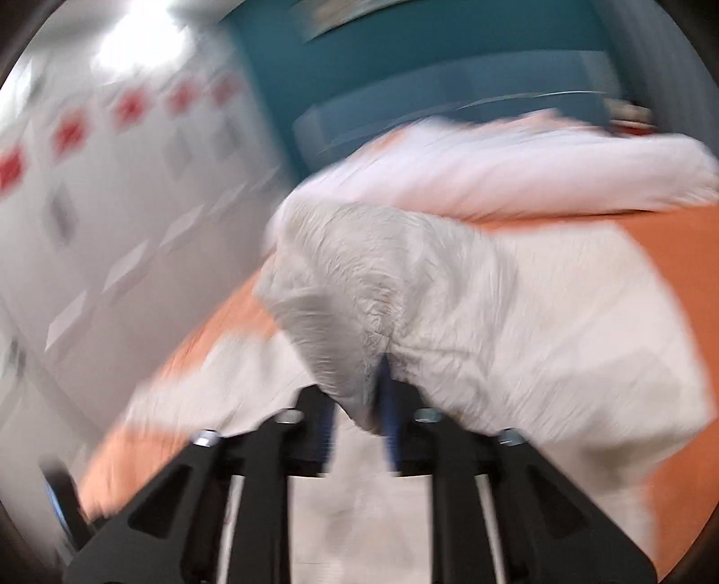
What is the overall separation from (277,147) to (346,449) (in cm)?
217.3

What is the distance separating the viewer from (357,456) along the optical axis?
227mm

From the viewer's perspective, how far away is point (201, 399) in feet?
1.196

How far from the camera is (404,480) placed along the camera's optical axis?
186 mm

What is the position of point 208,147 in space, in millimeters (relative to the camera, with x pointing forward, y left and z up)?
(1417, 964, 940)

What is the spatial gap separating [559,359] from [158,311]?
1509 mm

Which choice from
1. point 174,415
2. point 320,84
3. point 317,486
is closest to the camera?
point 317,486

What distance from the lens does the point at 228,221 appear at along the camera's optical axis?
5.222ft

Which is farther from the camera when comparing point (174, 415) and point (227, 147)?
point (227, 147)

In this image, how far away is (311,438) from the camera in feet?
0.239

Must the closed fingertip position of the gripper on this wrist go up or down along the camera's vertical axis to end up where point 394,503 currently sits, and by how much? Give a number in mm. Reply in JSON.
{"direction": "down", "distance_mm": 128}

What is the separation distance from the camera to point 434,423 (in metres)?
0.073

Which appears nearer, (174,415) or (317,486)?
(317,486)

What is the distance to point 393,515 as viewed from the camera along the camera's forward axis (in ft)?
0.522

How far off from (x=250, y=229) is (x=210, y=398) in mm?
1606

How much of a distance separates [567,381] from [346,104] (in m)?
1.766

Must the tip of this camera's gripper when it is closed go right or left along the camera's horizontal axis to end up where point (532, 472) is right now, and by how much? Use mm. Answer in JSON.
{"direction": "right", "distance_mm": 45}

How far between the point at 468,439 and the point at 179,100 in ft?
6.633

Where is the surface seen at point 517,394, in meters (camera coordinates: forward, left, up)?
(0.218, -0.152, -0.097)

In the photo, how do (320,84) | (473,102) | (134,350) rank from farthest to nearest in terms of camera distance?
1. (320,84)
2. (473,102)
3. (134,350)

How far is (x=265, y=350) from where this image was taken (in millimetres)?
428

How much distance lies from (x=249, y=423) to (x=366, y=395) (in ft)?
0.911

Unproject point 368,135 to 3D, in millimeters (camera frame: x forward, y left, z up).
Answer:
(1466, -64, 940)

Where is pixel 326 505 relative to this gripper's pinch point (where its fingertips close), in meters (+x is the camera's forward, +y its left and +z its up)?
(0.054, 0.027, -0.144)

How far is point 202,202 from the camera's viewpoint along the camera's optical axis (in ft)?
4.618

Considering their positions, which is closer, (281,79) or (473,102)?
(473,102)

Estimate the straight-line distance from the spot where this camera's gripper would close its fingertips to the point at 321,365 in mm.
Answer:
35
